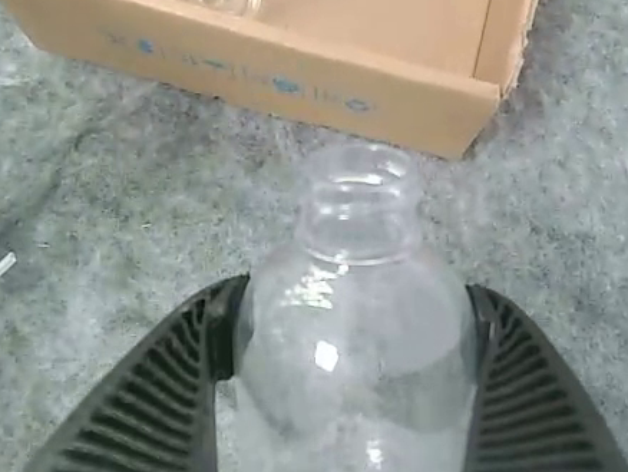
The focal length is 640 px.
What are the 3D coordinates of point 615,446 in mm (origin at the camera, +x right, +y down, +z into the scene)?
(40, 28, 86)

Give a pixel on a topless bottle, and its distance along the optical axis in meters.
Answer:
[357, 355], 0.120 meters

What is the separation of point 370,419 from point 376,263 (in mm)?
29

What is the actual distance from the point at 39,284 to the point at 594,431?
6.96 inches

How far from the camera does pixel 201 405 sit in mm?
102

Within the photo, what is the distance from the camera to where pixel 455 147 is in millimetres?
205

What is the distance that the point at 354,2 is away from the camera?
0.233m

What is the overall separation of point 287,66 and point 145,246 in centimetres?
7.6

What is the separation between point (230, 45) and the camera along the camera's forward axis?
0.181 meters

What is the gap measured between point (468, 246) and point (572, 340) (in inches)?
1.74

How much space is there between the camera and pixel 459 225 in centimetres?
21.3

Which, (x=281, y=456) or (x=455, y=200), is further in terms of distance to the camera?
(x=455, y=200)

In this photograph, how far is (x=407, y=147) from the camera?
0.216 m

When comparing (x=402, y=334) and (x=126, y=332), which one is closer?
(x=402, y=334)

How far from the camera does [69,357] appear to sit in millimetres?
208

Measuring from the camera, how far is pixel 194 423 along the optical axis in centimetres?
9.8

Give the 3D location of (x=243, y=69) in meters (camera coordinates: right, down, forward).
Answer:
(-0.021, -0.050, 0.194)
